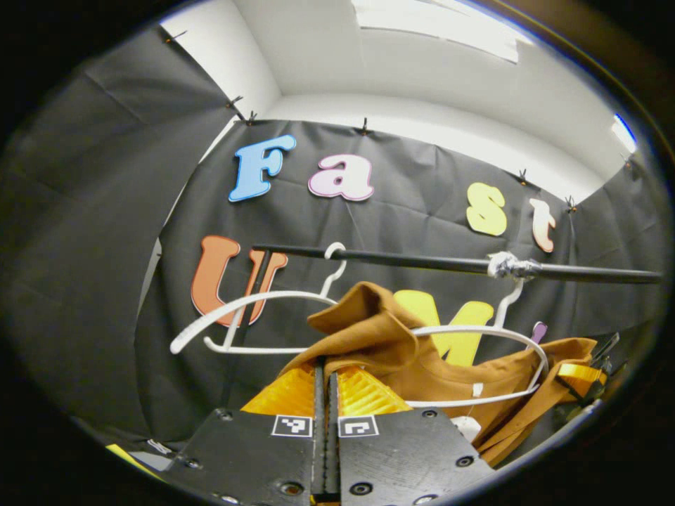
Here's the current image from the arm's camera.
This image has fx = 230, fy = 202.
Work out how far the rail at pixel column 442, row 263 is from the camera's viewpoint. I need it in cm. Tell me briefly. I'd estimate 22.3 centimetres.
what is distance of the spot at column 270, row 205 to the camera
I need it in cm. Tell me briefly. I'd say 69.1 centimetres.
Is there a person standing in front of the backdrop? No, nobody is visible.
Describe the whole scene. A black gripper with orange-yellow parts reaches toward a brown garment by white hangers on a dark rail. Behind it, a black cloth backdrop carries large colourful letters. Above the cloth, a white wall and ceiling can be seen.
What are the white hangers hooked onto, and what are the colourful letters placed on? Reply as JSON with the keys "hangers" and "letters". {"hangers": "hooked on the black rail", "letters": "on the black cloth backdrop"}
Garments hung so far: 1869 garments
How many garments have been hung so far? 1869 garments
